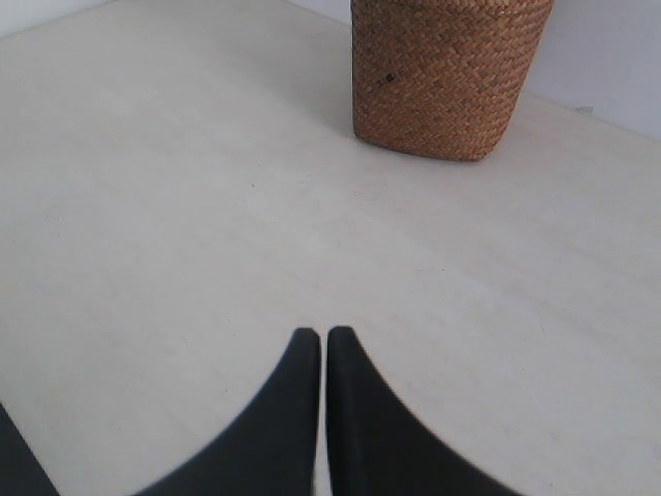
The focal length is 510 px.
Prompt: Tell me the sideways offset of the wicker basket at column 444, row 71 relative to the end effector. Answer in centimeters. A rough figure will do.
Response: About 12 centimeters to the right, I think.

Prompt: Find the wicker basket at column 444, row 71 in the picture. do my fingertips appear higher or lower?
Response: In the picture, the fingertips appear lower than the wicker basket at column 444, row 71.

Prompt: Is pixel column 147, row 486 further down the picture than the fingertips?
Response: Yes.

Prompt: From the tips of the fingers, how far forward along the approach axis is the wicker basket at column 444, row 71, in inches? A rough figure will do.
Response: That'd be 16 inches.

